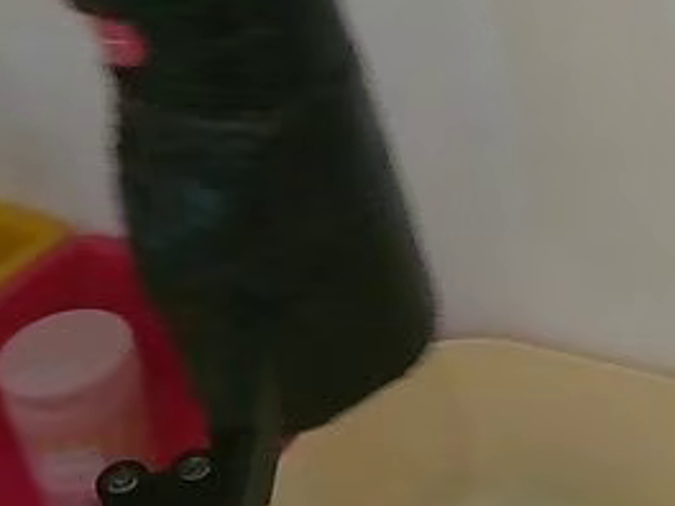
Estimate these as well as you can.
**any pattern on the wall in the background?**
no, it looks plain

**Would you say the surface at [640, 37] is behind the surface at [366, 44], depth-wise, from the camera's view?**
No

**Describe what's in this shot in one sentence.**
A blurry close-up of a large dark object in front of a pale wall, with a red bin holding a whitish cylindrical container at left, a bit of yellow behind it, and a cream-coloured surface or bin at lower right.

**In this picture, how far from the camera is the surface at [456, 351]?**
14.9 in

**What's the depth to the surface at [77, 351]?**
15.2 in

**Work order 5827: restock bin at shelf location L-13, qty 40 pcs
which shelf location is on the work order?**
L-13

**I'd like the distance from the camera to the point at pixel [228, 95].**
6.9 in

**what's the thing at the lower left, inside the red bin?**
a whitish cylindrical container, maybe a jar

